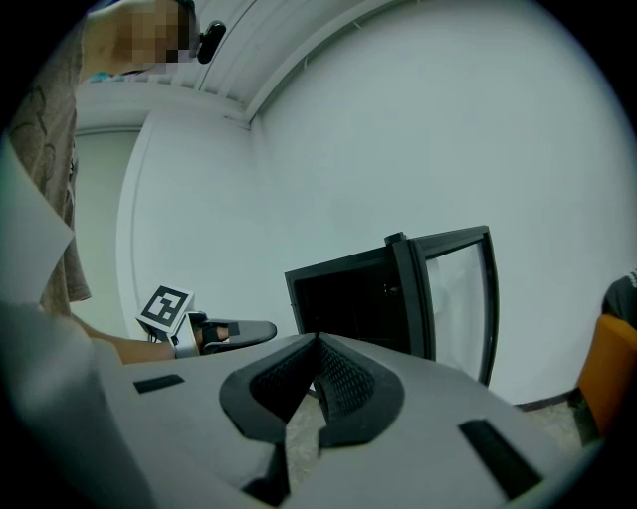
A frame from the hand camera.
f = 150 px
how far the point at 274,309 from the point at 209,161
Give it in cm. Reply in plain English.
Roughly 124.1cm.

Which of the point at 271,171 and the point at 313,149 is the camera farther from? Reply in plain English.
I'd go with the point at 271,171.

Tell me if the point at 400,208 is farther away than the point at 247,257. Return a boolean.
false

How far back from the lens is the point at 209,161 (cm)? Reply in plain English.
It's 88.7cm away.

